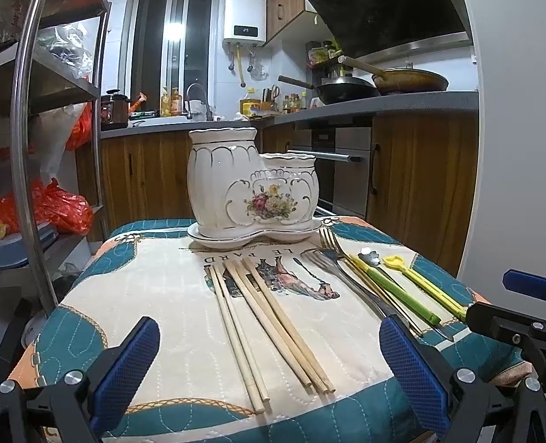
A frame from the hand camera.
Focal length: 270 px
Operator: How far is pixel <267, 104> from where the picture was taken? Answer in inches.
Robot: Approximately 79.5 inches.
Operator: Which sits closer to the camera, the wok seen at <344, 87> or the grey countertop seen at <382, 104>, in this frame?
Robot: The grey countertop.
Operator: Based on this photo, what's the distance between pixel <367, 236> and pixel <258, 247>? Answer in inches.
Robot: Approximately 6.6 inches.
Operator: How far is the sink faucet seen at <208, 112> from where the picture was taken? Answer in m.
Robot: Approximately 1.978 metres.
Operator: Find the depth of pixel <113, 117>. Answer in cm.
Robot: Approximately 145.5 centimetres.
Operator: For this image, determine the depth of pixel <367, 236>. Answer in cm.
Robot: Approximately 39.8 centimetres.
